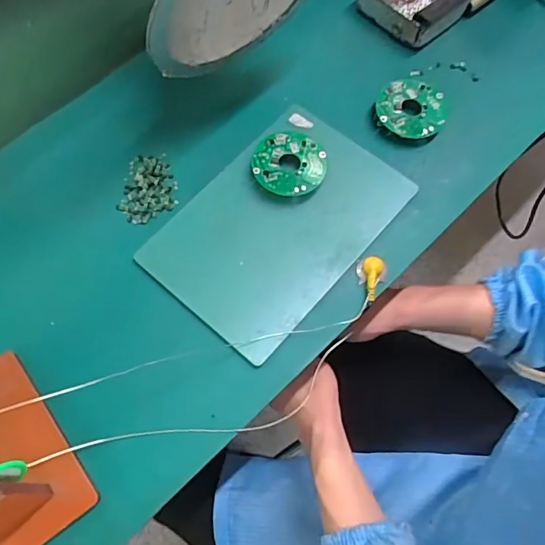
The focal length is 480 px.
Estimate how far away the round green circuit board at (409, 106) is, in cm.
45.5
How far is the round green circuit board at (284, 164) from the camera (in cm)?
43.5
